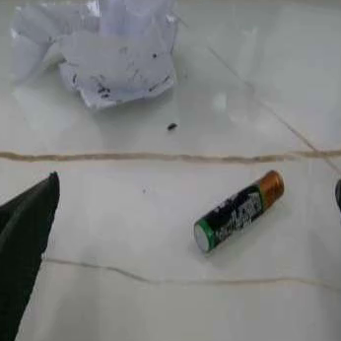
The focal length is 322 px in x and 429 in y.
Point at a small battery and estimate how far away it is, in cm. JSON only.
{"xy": [238, 211], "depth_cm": 13.2}
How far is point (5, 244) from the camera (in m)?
0.084
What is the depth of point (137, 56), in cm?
18.6
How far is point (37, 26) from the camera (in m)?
0.229
